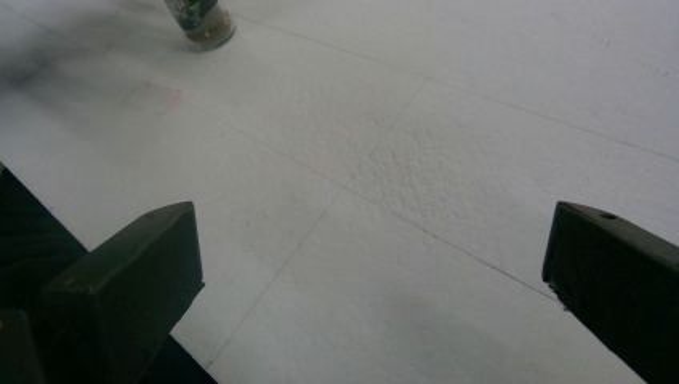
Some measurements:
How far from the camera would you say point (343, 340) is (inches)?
6.0 in
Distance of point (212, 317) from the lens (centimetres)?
16.9 cm
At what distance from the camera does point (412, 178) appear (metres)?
0.187 m
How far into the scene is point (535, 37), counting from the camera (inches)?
8.8 in
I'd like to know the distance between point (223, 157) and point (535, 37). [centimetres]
21.3 cm
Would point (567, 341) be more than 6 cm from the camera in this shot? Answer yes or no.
Yes
